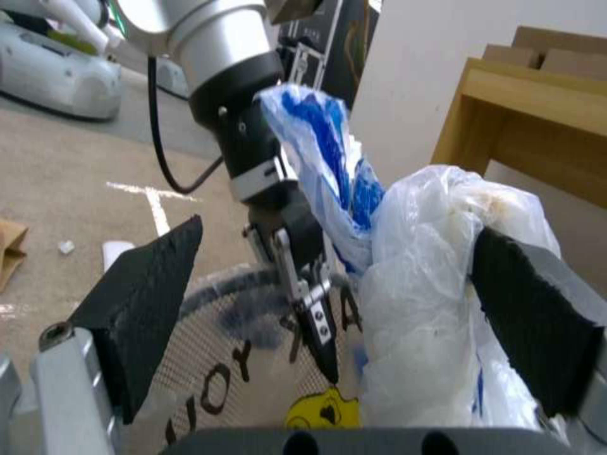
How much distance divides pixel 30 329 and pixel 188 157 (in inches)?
46.93

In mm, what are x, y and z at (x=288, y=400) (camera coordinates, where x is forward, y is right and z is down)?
(232, -13, 99)

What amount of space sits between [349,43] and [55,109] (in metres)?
2.100

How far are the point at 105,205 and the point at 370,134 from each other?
5.092 feet

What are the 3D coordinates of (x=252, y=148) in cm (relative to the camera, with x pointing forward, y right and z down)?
(19.9, -3.4, -3.8)

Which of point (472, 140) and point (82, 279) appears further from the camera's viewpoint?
point (472, 140)

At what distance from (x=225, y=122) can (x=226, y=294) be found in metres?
0.085

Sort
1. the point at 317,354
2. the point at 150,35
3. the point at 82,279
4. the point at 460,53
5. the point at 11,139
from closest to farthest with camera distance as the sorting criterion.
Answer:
the point at 150,35
the point at 317,354
the point at 82,279
the point at 11,139
the point at 460,53

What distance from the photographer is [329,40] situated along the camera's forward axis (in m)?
2.599

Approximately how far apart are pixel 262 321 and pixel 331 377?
63 millimetres

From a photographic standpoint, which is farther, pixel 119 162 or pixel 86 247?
pixel 119 162

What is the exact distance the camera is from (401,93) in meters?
1.867

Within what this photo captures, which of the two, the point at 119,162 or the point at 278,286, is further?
the point at 119,162

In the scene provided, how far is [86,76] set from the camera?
1503 millimetres

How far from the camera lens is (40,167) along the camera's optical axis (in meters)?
1.070

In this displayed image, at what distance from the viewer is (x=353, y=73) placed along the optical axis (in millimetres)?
2672

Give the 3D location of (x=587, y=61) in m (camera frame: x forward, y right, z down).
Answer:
(0.872, 0.796, -0.351)

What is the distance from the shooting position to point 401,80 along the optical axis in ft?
6.151

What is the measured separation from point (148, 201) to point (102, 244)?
304mm

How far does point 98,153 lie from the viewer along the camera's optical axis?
4.362ft

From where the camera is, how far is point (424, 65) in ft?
5.749

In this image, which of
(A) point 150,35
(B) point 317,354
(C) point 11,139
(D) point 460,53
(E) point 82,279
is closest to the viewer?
(A) point 150,35

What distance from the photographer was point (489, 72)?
41.24 inches
